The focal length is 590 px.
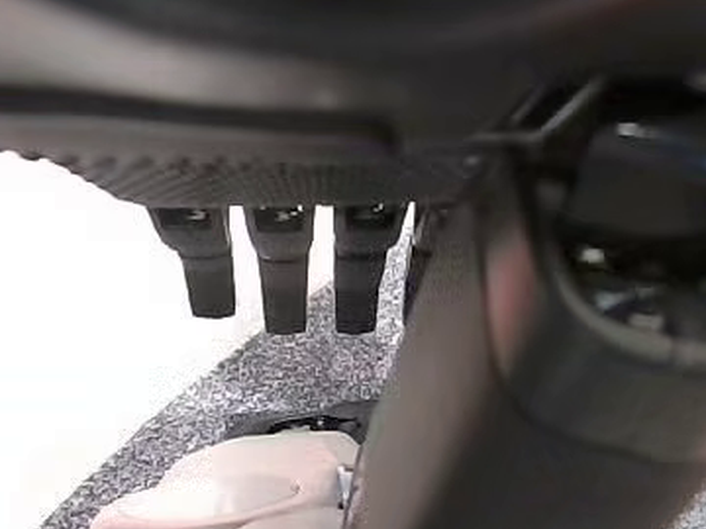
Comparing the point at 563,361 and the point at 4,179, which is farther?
the point at 4,179

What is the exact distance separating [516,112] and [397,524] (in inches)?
2.19

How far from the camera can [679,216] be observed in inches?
2.25

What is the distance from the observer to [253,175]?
3.08 inches

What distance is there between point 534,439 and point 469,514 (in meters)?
0.02

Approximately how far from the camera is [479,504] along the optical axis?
69 mm

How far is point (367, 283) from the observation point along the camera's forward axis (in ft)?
0.60

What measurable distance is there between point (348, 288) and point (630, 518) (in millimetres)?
125

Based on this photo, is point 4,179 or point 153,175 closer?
point 153,175

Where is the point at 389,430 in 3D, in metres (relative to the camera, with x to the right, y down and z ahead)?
(0.005, 0.025, 0.086)

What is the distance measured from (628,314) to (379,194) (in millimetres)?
37

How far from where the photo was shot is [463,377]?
67 mm

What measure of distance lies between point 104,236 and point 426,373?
0.52m

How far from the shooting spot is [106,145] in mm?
66

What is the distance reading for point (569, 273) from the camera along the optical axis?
57mm

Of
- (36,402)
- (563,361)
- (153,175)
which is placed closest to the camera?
(563,361)

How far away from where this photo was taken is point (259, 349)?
1.729 ft

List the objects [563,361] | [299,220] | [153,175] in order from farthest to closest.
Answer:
1. [299,220]
2. [153,175]
3. [563,361]

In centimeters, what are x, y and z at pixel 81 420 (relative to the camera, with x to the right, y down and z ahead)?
(-23.7, 13.5, 48.8)

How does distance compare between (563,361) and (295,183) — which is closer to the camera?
(563,361)

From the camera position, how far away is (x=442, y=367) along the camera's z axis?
7.2 centimetres

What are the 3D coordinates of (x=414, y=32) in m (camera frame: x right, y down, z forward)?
(0.005, -0.019, 0.053)
